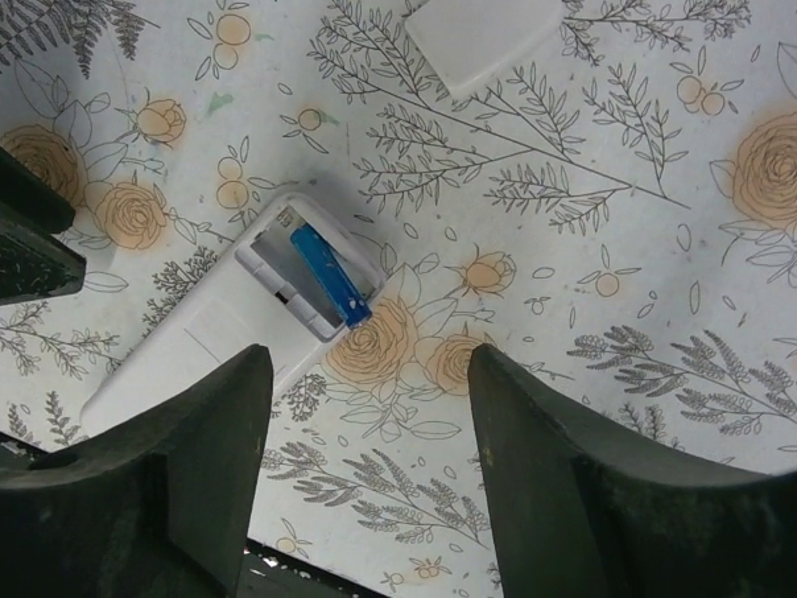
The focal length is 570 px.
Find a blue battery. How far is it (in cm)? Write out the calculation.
Pixel: (306, 240)
Edge pixels: (299, 227), (363, 322)
Span in pixels = √((363 − 299)² + (322 − 227)²) = 115 px
Real span ≈ 4.2 cm
Depth = focal length × real span / span in pixels = 570 × 4.2 / 115 = 20.8 cm
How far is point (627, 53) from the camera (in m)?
0.21
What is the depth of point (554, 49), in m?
0.21
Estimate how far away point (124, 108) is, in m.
0.22
